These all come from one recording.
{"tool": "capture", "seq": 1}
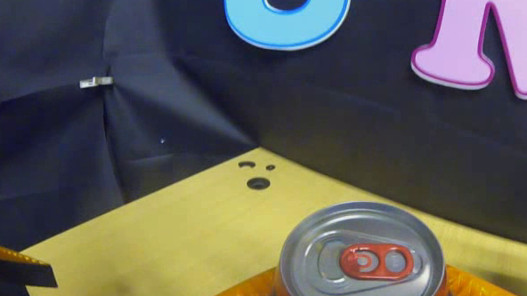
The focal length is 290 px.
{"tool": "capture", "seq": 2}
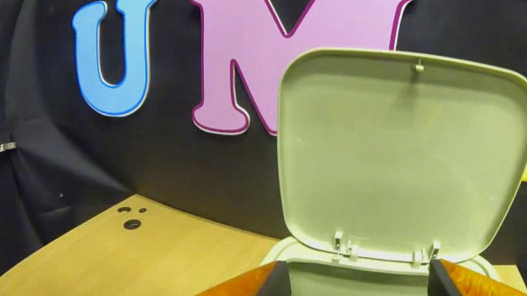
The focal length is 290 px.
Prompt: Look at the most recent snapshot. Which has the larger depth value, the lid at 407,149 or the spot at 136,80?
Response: the spot at 136,80

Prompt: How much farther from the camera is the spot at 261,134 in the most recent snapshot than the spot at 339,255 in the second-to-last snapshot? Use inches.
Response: 14.8 in

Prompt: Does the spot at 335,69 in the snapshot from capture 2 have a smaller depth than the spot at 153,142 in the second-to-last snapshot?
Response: yes

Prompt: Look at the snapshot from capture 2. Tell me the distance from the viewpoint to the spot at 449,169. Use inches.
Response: 6.5 in

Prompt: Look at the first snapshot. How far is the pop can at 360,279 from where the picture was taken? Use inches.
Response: 3.0 in

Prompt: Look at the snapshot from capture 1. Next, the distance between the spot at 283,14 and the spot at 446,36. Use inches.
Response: 10.6 in

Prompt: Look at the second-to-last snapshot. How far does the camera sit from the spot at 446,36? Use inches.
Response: 11.3 in

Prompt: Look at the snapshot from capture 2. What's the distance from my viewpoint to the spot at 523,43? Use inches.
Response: 8.6 in

